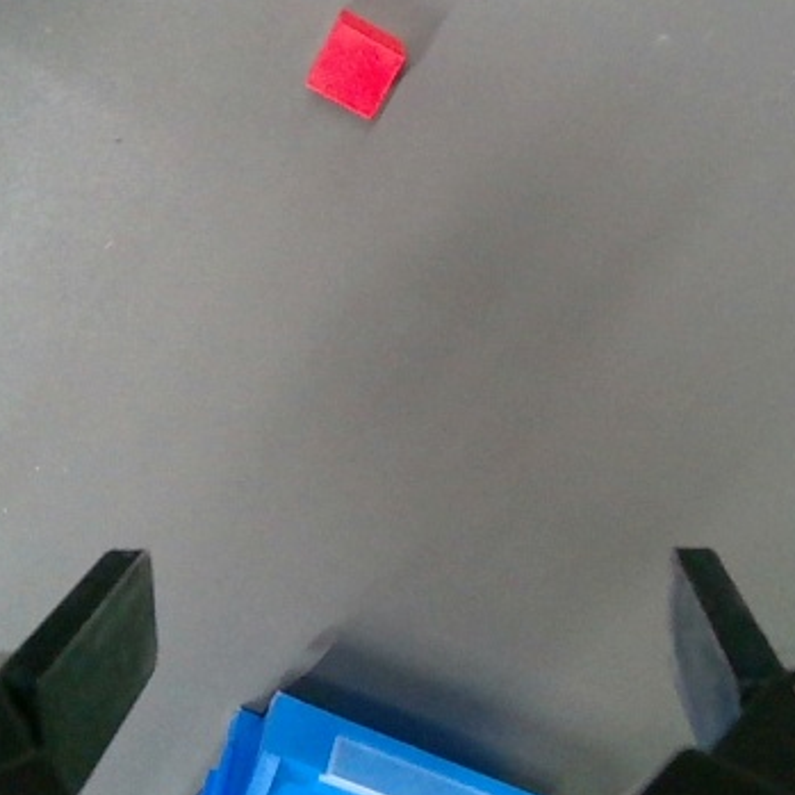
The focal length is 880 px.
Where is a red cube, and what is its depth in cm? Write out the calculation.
Position in the image: (358, 67)
Edge pixels: (337, 103), (379, 27)
Size in pixels = √((379 - 337)² + (103 - 27)²) = 87 px
Real size ≈ 4.1 cm
Depth = focal length × real size / size in pixels = 880 × 4.1 / 87 = 41.5 cm
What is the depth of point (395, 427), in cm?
55.2
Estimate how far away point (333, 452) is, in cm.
55.7
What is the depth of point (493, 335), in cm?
52.7
